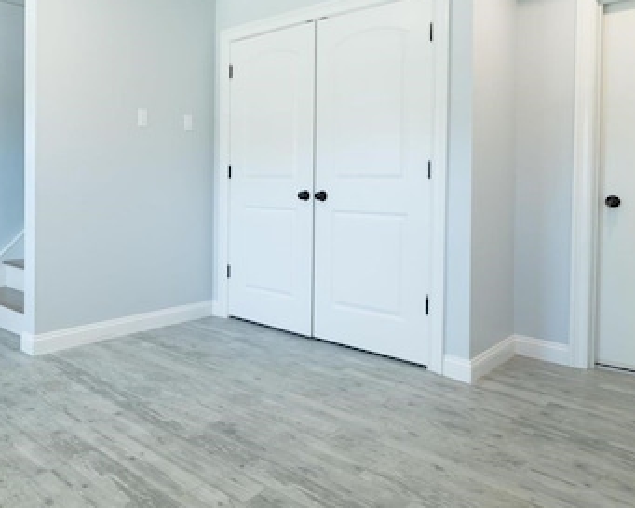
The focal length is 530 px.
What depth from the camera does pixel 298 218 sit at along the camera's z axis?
139 inches

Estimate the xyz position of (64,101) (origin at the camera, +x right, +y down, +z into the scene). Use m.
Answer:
(-1.51, -0.91, 2.84)

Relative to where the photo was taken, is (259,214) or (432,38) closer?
(432,38)

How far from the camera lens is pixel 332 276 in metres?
3.43

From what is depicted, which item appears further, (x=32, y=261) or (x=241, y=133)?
(x=241, y=133)

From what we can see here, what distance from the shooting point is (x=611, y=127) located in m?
3.22

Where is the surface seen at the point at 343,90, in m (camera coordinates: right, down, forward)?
(0.15, -1.02, 3.22)

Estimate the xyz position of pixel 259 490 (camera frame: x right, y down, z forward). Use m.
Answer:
(-0.21, 0.77, 1.86)

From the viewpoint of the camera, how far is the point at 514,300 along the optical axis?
3486 mm

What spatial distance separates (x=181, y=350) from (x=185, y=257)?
0.82 meters

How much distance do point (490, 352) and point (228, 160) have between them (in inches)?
82.1

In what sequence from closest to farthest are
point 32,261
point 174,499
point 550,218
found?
1. point 174,499
2. point 32,261
3. point 550,218

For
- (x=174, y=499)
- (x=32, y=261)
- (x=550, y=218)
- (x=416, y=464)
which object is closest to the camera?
(x=174, y=499)

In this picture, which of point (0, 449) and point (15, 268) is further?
point (15, 268)

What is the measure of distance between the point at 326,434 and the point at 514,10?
2618mm

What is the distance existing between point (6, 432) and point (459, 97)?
8.65ft

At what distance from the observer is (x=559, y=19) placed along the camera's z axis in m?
3.17

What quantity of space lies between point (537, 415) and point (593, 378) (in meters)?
0.74

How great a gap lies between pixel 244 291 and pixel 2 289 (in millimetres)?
1896

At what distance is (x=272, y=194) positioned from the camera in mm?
3639

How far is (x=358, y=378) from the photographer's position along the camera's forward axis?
296 cm

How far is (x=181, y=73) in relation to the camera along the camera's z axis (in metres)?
3.55

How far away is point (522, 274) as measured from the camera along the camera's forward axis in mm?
3452
